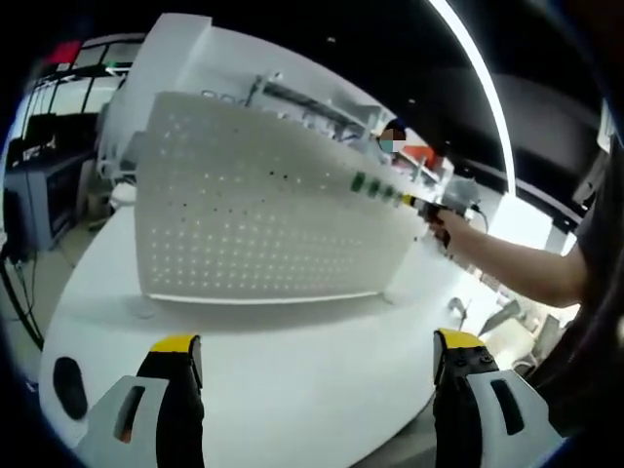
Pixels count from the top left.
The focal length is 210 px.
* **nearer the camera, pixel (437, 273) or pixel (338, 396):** pixel (338, 396)
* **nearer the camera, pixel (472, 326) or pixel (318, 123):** pixel (472, 326)
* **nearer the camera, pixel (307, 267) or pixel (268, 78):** pixel (307, 267)
